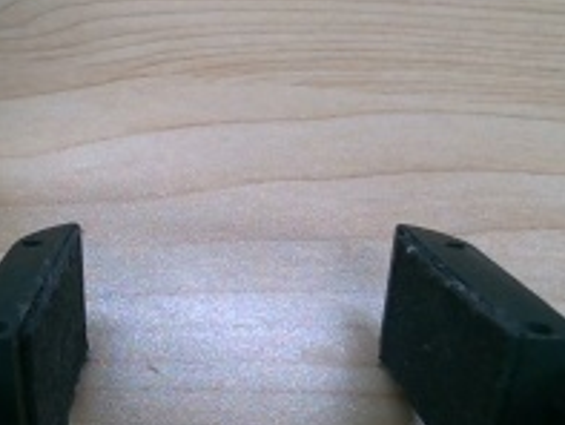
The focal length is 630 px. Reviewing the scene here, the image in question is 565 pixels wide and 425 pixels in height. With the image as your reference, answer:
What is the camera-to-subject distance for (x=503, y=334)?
71 mm

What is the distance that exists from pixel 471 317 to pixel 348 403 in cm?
4.2

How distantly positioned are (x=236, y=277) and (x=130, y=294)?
0.068 ft

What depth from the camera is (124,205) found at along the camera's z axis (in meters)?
0.125

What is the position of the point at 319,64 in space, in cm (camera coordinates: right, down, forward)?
(0.8, -3.5, 15.2)

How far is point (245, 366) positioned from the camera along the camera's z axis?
4.40 inches

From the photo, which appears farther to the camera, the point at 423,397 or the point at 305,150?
the point at 305,150

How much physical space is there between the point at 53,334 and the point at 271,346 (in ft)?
0.161

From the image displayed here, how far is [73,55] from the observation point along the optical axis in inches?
5.64

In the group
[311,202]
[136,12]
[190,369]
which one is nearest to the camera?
[190,369]

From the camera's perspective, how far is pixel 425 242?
93 mm

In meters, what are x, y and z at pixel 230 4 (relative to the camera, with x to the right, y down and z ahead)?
(-0.013, -0.052, 0.159)

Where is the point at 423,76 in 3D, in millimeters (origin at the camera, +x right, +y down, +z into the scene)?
(32, -32, 155)

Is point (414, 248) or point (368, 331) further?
point (368, 331)

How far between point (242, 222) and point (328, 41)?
56 millimetres

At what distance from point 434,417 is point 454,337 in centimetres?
1.3

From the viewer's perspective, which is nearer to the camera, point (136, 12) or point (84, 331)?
point (84, 331)

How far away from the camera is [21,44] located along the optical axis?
0.143m

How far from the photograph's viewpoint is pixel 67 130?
132 millimetres

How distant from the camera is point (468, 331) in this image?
0.077m

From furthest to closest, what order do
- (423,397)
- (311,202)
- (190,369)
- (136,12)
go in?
(136,12) → (311,202) → (190,369) → (423,397)

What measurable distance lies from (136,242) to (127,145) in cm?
2.4

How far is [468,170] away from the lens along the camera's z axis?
0.468 ft
